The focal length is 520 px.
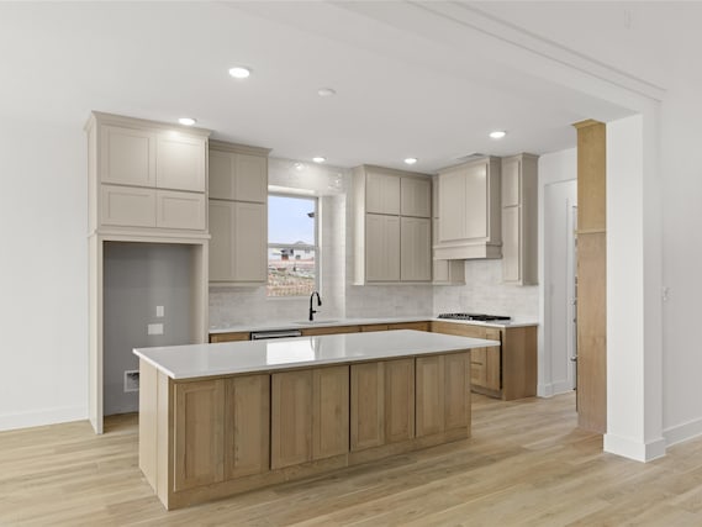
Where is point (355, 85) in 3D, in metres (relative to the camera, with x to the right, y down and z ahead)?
(0.04, -1.31, 3.86)

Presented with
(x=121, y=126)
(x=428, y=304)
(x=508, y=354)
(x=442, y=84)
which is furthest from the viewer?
(x=428, y=304)

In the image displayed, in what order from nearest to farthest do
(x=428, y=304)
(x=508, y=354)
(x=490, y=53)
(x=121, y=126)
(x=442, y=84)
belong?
1. (x=490, y=53)
2. (x=442, y=84)
3. (x=121, y=126)
4. (x=508, y=354)
5. (x=428, y=304)

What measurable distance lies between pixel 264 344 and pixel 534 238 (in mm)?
3666

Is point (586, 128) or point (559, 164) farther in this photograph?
point (559, 164)

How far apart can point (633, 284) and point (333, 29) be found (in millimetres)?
2880

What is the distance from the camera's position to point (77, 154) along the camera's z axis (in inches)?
194

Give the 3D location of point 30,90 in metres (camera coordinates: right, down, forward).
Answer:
(-2.41, -1.30, 3.92)

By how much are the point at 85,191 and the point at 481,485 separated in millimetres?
4286

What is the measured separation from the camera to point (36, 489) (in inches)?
129

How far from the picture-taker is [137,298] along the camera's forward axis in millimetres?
5218

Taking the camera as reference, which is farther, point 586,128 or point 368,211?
point 368,211

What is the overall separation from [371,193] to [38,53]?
159 inches

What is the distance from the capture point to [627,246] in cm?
394

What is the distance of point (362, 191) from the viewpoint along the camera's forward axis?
6575 millimetres

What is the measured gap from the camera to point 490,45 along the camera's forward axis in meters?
2.85

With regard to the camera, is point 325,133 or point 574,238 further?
point 574,238

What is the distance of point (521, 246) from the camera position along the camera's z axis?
597cm

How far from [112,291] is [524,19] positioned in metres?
4.27

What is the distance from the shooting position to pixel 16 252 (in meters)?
4.67

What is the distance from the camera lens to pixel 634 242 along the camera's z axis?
3894 millimetres

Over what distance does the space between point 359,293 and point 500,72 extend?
4.15 m

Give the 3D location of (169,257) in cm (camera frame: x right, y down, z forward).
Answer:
(-187, -6, 538)
